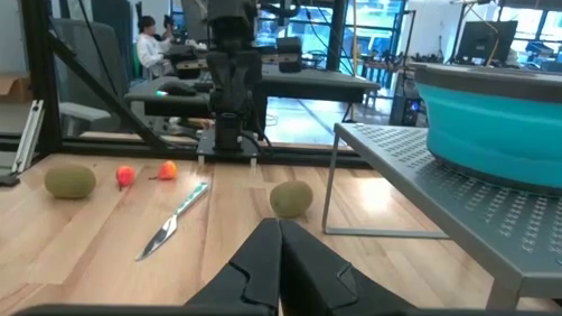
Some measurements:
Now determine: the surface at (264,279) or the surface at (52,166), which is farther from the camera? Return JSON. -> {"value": "surface at (52,166)"}
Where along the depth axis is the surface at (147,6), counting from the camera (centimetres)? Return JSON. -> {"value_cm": 479.7}
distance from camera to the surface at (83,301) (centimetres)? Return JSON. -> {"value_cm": 32.6}
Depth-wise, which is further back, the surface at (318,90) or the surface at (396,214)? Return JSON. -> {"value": "surface at (318,90)"}
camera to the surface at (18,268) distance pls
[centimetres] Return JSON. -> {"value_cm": 35.8}
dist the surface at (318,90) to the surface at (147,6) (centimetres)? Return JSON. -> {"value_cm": 451.9}
